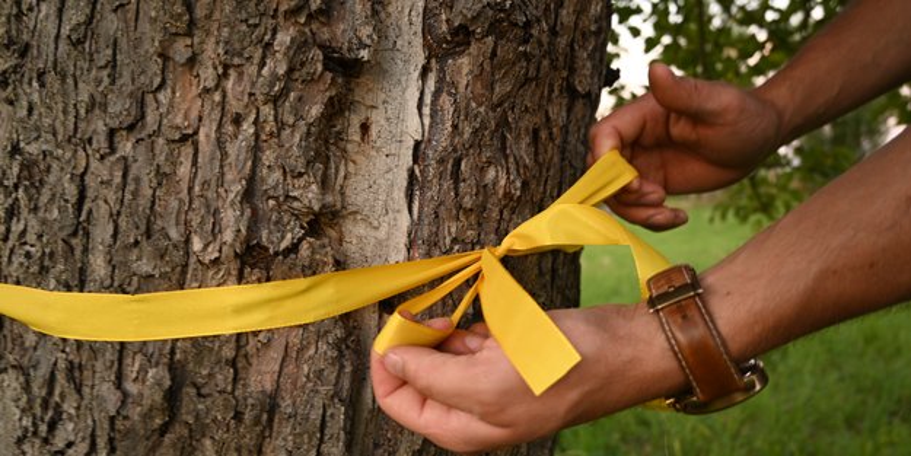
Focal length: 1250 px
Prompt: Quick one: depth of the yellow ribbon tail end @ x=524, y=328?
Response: 59.8 cm

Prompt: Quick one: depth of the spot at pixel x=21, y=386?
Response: 69.1 cm

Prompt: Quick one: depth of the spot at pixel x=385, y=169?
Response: 68.7 cm

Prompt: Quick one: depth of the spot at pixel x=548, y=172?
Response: 73.3 cm

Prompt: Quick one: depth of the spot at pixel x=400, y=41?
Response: 67.8 cm

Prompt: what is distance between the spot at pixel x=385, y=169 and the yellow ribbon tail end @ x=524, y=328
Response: 14.0 cm

